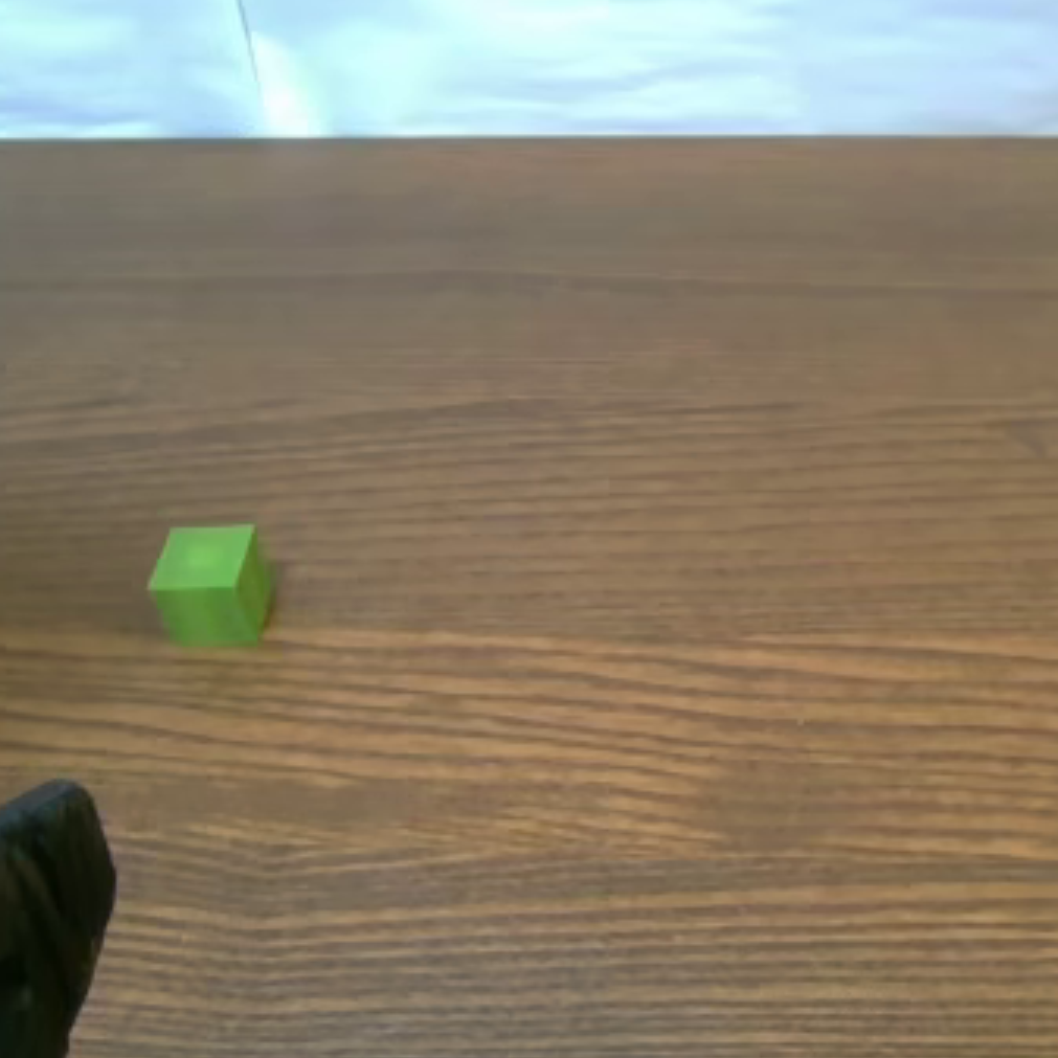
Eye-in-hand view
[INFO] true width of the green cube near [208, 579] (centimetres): 3.7
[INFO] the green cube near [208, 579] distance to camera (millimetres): 309
